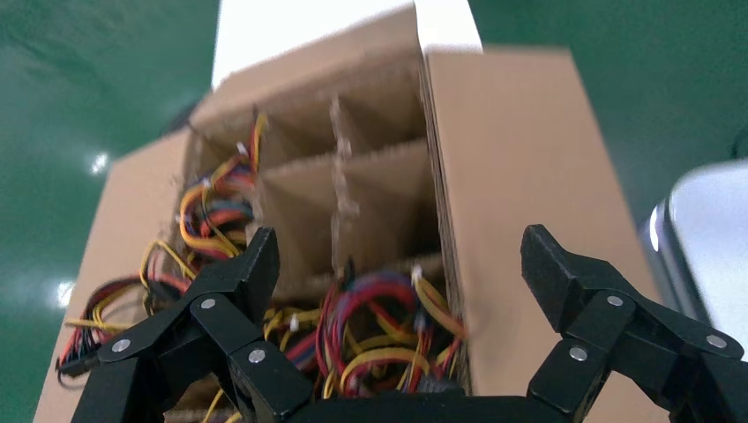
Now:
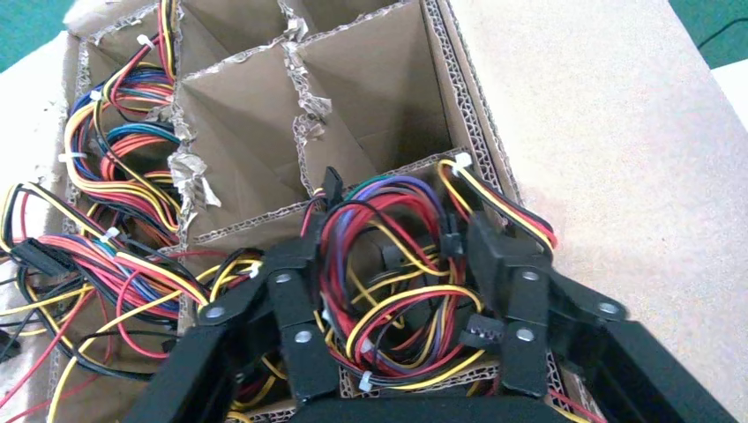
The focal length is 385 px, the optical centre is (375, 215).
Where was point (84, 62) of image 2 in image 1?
[198, 150]
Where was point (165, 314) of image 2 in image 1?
hidden
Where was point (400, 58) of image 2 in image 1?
[414, 175]
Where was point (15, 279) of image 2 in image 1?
[143, 303]
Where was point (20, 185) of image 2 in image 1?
[156, 242]
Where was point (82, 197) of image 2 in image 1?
[186, 249]
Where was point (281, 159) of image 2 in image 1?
[324, 228]
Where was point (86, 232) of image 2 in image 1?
[185, 274]
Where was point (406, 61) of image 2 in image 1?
[418, 177]
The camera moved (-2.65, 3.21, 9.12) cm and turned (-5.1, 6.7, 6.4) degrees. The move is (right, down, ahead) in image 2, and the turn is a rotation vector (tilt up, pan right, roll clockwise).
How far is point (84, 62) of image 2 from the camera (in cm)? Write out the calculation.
Same point in image 1: (198, 150)
Lens distortion: small
Without the rotation = (198, 150) rotated by (5.1, -6.7, -6.4) degrees = (127, 133)
Parallax in y = 133 - 62 = 71 px
Pixels from centre = 133 - 215 = -82 px
Depth = (focal length * move down - pixels from centre * move ahead) / parallax = (385 * 3.21 - (-82) * 9.12) / 71 = (1235.85 - (-747.84)) / 71 = 1983.69 / 71 = 27.9 cm
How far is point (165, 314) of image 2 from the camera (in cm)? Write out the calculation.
Same point in image 1: hidden, so can't triangulate
Depth by eye ≈ 19.3 cm
